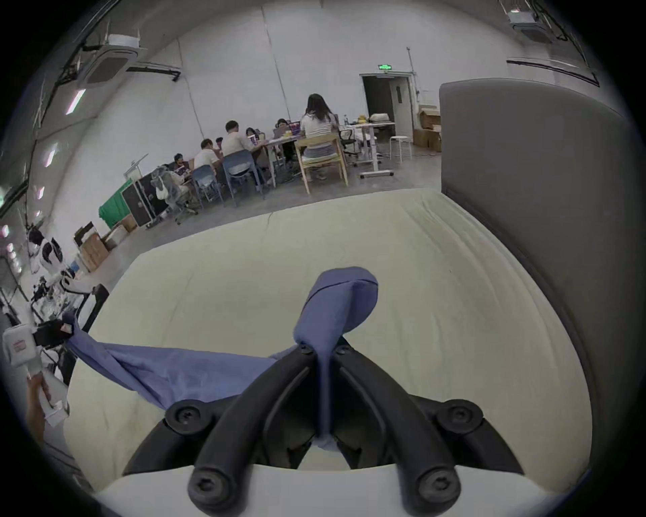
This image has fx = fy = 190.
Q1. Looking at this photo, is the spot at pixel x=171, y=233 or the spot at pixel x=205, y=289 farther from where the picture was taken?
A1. the spot at pixel x=171, y=233

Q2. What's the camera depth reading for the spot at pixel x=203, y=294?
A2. roughly 0.52 m

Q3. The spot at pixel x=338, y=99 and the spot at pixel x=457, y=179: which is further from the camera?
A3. the spot at pixel x=338, y=99

